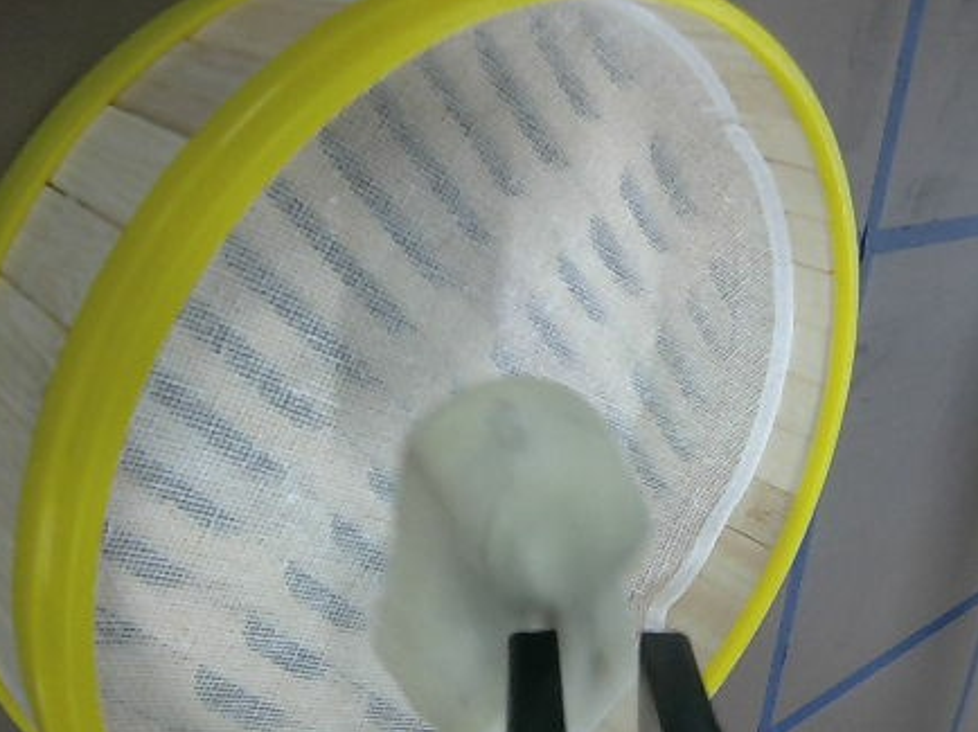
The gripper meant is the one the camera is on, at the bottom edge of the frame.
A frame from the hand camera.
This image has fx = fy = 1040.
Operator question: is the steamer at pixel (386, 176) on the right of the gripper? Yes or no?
no
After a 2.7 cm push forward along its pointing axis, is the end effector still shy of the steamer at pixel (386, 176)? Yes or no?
yes
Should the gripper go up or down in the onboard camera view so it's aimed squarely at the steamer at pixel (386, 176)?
up
